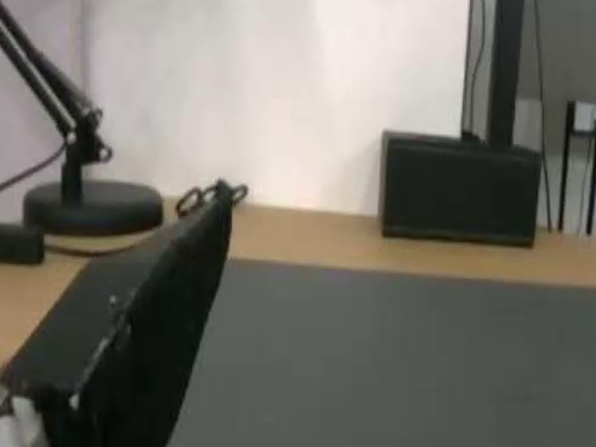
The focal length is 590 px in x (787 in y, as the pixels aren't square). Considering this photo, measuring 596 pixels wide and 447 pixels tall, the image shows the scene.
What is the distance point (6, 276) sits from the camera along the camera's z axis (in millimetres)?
538

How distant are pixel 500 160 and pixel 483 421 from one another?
42.7 cm

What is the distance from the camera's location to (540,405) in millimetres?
351

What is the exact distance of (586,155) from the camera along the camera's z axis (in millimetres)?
2800

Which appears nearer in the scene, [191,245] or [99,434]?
[99,434]

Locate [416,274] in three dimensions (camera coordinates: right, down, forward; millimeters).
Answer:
(122, 39, 587)

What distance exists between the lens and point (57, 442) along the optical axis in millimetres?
83

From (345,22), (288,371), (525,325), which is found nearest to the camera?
(288,371)

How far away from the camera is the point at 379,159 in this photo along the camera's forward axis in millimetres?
853

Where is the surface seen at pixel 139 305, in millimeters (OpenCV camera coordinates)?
(-24, 10, 98)

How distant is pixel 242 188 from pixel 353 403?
542 millimetres

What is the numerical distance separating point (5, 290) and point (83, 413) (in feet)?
1.536

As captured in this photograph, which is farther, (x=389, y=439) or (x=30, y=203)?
(x=30, y=203)

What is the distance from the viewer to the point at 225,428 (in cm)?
32.7

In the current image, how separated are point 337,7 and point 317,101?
0.103 meters

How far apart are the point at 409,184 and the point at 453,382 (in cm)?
36.6

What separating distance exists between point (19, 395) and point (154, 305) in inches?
0.90

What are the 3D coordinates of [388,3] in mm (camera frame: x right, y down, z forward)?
(130, -235, 824)

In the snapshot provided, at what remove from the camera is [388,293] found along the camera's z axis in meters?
0.532

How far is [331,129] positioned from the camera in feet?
2.820

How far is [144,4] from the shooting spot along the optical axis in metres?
0.875

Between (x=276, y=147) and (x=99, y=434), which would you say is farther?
(x=276, y=147)

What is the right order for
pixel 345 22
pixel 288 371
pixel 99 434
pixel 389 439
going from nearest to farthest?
pixel 99 434, pixel 389 439, pixel 288 371, pixel 345 22
